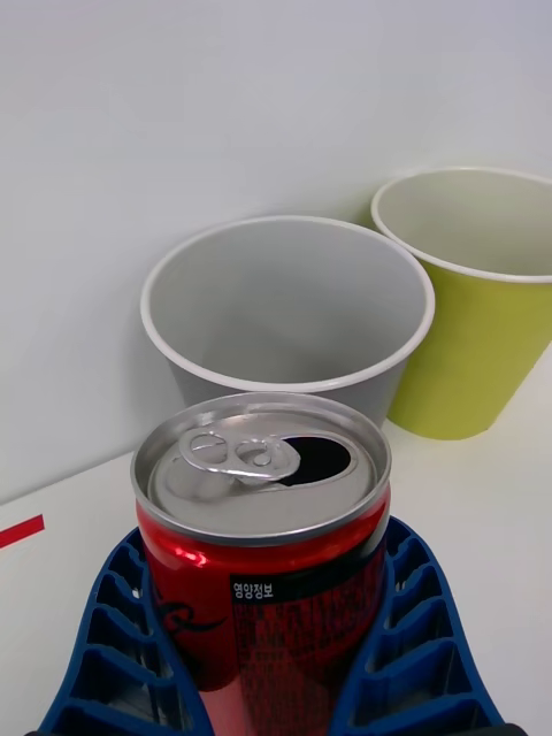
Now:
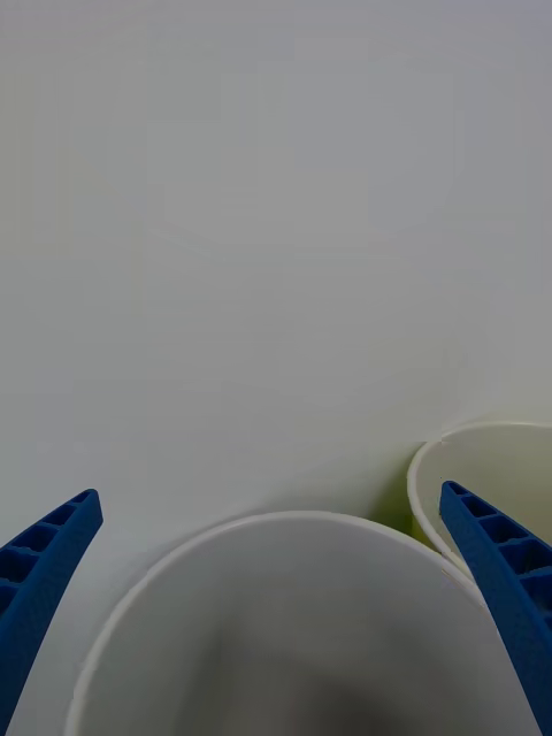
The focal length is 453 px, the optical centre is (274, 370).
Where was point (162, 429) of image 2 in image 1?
[182, 130]
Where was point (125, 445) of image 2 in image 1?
[156, 140]
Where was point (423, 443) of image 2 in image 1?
[390, 180]
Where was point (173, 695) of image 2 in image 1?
[197, 339]
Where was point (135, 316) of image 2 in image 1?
[157, 22]
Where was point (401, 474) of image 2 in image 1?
[370, 206]
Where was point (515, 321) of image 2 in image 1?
[482, 66]
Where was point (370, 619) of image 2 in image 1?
[335, 297]
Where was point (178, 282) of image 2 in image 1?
out of view
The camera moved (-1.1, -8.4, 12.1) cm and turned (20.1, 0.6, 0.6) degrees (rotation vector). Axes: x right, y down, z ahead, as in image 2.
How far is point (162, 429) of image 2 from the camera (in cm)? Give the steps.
In image 1: (182, 130)
Lens distortion: small
Corrected for the turn = (182, 130) rotated by (-20.1, -0.6, -0.6) degrees = (186, 308)
Shift in y = 308 - 429 = -121 px
Pixels from centre = 308 - 370 = -62 px
Depth = (focal length * move down - pixels from centre * move ahead) / shift = (453 * (-8.4) - (-62) * 12.1) / (-121) = (-3805.2 - (-750.2)) / (-121) = -3055 / (-121) = 25.2 cm
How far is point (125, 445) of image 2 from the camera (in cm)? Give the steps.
In image 1: (156, 140)
Lens distortion: small
Corrected for the turn = (156, 140) rotated by (-20.1, -0.6, -0.6) degrees = (162, 317)
Shift in y = 317 - 445 = -128 px
Pixels from centre = 317 - 370 = -53 px
Depth = (focal length * move down - pixels from centre * move ahead) / shift = (453 * (-8.4) - (-53) * 12.1) / (-128) = (-3805.2 - (-641.3)) / (-128) = -3163.9 / (-128) = 24.7 cm
